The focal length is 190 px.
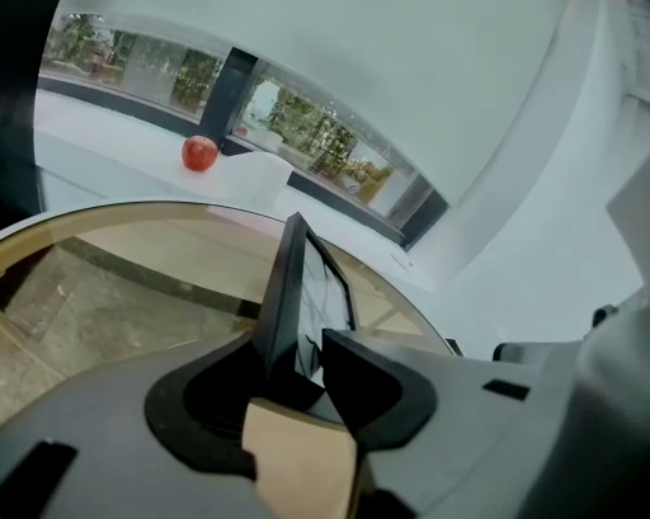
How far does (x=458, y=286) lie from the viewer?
0.741 meters

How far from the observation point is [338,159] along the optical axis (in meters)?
0.748

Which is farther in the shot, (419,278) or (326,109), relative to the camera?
(419,278)

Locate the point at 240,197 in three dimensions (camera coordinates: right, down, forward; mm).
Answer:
(-179, -133, 368)

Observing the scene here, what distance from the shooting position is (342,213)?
0.727 m

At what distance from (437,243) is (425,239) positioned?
61mm

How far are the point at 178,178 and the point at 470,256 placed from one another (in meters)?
0.920

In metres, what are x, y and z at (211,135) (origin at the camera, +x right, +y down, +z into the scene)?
(-0.305, -0.342, 0.402)

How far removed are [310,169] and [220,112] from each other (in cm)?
41.8

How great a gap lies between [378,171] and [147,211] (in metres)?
0.911

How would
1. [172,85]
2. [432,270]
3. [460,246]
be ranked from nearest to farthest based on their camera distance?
1. [172,85]
2. [460,246]
3. [432,270]

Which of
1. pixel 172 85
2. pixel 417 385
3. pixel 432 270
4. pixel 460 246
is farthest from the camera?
pixel 432 270

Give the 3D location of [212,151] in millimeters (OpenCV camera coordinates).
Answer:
(-234, -229, 324)

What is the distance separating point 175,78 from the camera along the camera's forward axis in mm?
358

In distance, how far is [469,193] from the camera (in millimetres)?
689

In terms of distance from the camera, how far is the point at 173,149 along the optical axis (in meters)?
0.333

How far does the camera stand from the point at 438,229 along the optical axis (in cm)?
78.5

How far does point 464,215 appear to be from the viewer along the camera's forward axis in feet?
2.301

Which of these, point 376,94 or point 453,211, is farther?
point 453,211

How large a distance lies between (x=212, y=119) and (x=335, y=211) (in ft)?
1.662

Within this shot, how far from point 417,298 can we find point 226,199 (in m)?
0.722

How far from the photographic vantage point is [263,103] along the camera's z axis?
1.690ft

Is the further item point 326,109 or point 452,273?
point 452,273
